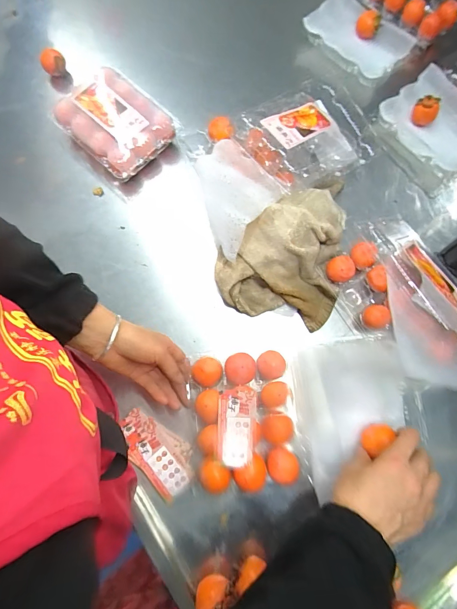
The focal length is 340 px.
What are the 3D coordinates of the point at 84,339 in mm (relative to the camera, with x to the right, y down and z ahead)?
(-167, 40, 393)

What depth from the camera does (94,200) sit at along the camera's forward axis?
1.948 ft

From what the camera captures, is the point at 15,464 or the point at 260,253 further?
the point at 260,253

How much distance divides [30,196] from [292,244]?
45.9 centimetres

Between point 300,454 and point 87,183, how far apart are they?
0.570 m

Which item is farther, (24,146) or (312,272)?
(24,146)

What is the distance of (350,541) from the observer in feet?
0.997

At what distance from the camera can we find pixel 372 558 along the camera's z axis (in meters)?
0.296

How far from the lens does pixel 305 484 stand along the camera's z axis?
0.469 metres

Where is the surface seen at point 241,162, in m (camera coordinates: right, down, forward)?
(0.021, -0.225, 0.535)

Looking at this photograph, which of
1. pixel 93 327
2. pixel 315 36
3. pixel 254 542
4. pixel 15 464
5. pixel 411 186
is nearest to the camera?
pixel 15 464

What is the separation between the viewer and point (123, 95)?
58.4 centimetres

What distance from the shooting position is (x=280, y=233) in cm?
50.7

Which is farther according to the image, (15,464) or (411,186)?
(411,186)

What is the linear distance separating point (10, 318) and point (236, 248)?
0.308 meters

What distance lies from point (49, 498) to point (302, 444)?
1.187 feet

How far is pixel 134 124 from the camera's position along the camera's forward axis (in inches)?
22.32

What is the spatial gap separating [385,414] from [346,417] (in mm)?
55

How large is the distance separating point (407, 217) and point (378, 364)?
0.276 meters

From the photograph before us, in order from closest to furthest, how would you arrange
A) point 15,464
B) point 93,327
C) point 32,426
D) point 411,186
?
point 15,464 → point 32,426 → point 93,327 → point 411,186

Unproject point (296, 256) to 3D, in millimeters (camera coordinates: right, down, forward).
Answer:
(102, -73, 506)

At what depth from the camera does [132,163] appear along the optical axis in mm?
566

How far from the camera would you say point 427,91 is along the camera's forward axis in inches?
24.58
